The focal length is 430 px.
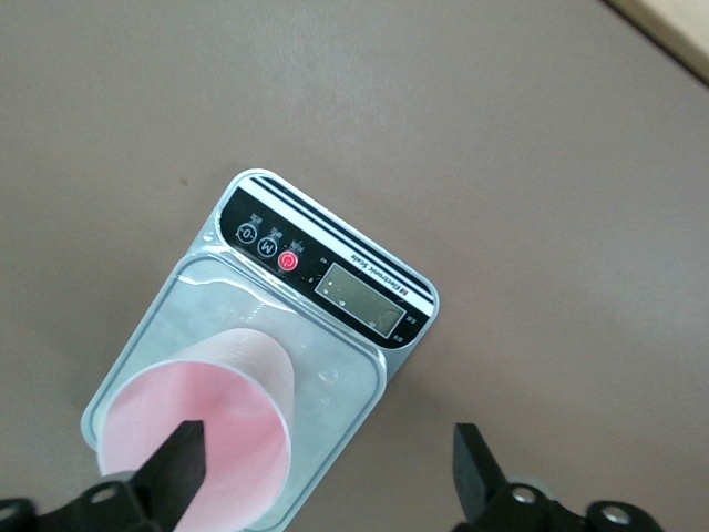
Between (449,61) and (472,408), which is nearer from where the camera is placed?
(449,61)

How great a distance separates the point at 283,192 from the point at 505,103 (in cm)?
14.8

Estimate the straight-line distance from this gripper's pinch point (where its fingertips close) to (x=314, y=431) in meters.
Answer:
0.11

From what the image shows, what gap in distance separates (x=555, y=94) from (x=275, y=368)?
0.23m

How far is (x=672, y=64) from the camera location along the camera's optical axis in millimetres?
263

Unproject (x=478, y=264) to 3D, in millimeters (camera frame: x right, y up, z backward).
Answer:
(79, 4, -283)

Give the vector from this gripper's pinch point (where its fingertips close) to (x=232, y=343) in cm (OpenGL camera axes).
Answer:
(-5.7, 2.4, -6.4)

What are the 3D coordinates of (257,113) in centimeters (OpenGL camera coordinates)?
(-6.2, 9.8, -26.6)

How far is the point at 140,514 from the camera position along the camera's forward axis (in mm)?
95

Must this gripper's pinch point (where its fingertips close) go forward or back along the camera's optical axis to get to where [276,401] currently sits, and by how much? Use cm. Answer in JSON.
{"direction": "forward", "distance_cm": 2.5}

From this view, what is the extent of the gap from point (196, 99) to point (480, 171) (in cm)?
18.3

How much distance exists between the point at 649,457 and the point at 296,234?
11.72 inches

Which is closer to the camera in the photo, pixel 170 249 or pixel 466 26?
pixel 466 26

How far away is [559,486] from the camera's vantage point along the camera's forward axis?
311mm

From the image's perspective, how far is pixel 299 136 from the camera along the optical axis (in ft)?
0.88

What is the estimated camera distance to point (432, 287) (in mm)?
268

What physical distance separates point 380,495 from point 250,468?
0.13 m

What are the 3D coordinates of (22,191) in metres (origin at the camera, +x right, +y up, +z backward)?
(-0.215, 0.051, -0.272)

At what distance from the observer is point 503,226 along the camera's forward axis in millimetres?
279

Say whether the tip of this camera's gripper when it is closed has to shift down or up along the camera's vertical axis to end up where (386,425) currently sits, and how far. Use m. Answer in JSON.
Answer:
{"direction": "down", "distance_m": 0.046}

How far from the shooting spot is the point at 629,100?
0.875 feet

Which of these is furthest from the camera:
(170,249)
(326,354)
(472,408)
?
(472,408)

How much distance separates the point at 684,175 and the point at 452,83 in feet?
0.53

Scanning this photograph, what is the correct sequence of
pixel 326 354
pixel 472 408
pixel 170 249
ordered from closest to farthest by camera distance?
pixel 326 354 → pixel 170 249 → pixel 472 408

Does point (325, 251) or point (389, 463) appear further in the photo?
point (389, 463)

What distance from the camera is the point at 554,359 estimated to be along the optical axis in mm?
295

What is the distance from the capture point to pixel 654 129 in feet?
0.89
